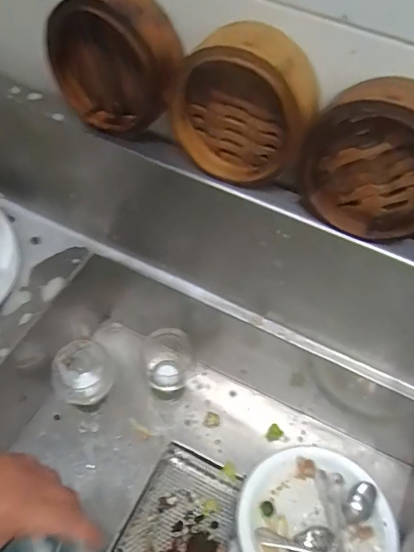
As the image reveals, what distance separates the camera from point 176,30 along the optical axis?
51.3 centimetres

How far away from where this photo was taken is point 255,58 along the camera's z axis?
0.431m

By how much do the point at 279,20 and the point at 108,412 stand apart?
0.639m

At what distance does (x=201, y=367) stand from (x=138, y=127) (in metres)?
0.474

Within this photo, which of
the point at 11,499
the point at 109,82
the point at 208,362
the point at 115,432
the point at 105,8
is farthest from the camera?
the point at 208,362

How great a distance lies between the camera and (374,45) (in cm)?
43.1

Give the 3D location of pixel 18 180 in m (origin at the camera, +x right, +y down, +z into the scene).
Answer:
(-0.324, -0.163, 0.807)

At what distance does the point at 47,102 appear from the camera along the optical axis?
2.020 ft

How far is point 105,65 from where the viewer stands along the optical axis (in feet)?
1.735

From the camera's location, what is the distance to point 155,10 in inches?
18.65

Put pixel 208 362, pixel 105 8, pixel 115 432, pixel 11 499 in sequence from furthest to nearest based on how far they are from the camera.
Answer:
pixel 208 362, pixel 115 432, pixel 105 8, pixel 11 499

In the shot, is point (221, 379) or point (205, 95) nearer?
point (205, 95)

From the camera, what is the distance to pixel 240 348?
877 mm

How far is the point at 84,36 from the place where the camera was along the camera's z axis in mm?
503

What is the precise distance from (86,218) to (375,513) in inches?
26.33

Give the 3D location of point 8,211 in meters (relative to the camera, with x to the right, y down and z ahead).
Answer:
(-0.322, -0.104, 0.760)

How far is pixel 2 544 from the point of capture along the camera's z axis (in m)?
0.393

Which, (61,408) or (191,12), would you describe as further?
(61,408)

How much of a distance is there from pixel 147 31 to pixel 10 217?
40.5cm

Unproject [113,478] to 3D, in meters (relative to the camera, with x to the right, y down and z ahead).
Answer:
(-0.150, 0.325, 0.737)

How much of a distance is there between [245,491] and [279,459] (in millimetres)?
74

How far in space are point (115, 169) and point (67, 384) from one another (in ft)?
1.190

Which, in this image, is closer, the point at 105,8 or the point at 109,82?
the point at 105,8
